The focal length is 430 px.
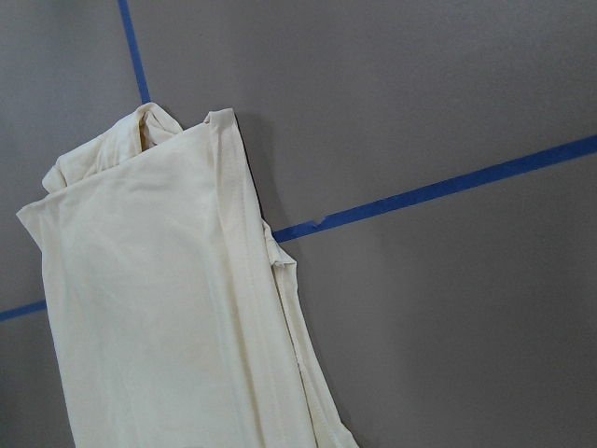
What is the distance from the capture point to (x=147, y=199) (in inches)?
15.54

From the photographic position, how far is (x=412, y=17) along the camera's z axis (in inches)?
11.63

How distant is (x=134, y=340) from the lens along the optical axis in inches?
15.66

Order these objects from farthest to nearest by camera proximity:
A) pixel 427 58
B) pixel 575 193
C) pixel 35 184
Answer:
pixel 35 184, pixel 427 58, pixel 575 193

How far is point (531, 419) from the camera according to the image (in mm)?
273

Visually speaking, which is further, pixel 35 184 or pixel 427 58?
pixel 35 184

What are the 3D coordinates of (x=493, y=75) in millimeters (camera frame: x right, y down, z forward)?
(125, -95, 277)

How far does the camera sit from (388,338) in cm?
30.8

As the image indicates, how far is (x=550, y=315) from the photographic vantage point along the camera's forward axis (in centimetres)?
26.7

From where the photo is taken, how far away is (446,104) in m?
0.289

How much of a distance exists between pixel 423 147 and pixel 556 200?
0.087 meters

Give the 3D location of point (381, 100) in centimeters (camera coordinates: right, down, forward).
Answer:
(5.8, -8.6, 30.5)

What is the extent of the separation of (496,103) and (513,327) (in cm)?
14.4

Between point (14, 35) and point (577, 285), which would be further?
point (14, 35)

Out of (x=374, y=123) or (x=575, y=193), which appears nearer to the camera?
(x=575, y=193)

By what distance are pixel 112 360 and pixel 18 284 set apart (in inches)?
6.50

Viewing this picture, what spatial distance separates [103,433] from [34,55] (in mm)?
395

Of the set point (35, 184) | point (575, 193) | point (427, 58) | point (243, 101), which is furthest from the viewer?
point (35, 184)

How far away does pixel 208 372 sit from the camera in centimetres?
36.6

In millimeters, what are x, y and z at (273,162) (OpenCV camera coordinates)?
(-21, -48, 344)

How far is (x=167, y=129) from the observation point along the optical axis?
387 mm

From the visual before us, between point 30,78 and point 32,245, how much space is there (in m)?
0.179

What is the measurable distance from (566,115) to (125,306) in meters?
0.379
